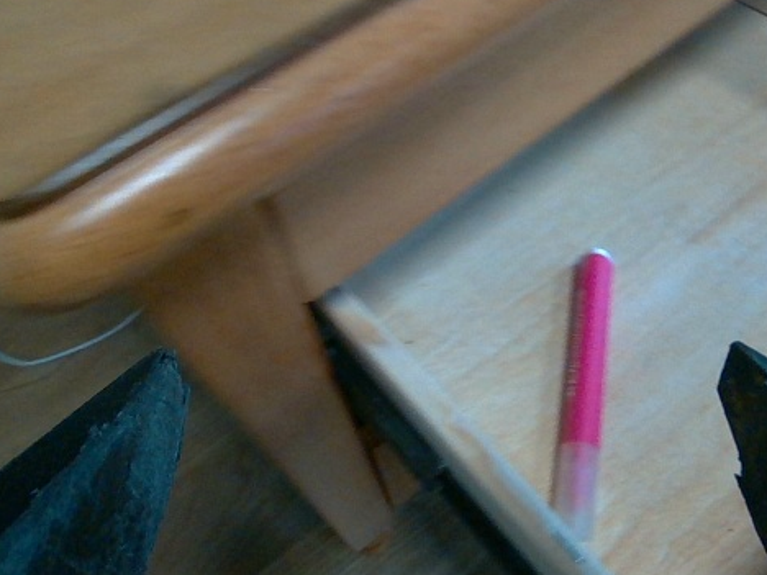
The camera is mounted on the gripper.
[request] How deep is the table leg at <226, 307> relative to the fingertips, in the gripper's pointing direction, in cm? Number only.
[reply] 5.5
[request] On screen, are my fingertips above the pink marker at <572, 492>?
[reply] Yes
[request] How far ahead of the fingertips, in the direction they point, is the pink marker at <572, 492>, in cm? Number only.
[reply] 9.5
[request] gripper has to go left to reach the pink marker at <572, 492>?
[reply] No
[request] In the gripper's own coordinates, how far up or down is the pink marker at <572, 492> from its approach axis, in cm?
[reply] down 14.5
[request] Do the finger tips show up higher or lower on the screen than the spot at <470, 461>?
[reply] Higher
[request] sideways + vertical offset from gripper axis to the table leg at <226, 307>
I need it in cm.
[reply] left 4.8; down 2.8
